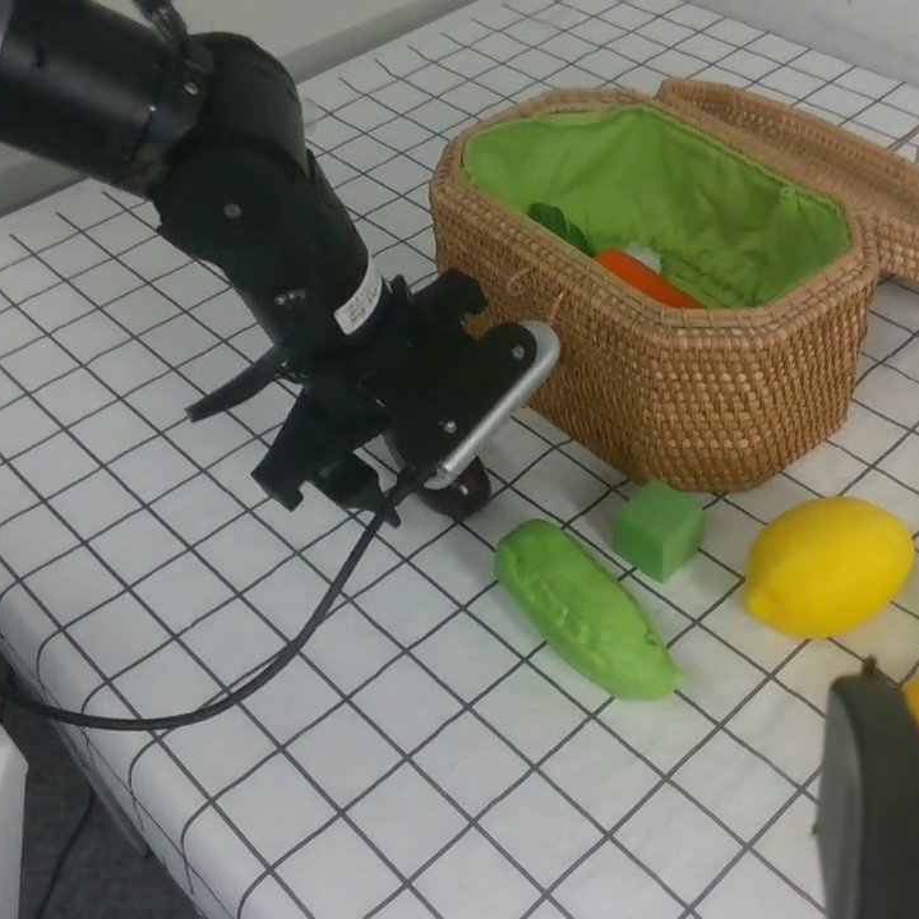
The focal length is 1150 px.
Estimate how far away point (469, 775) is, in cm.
55.8
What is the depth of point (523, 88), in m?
1.044
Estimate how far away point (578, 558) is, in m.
0.590
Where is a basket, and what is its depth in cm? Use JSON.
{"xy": [700, 393], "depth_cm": 61.2}
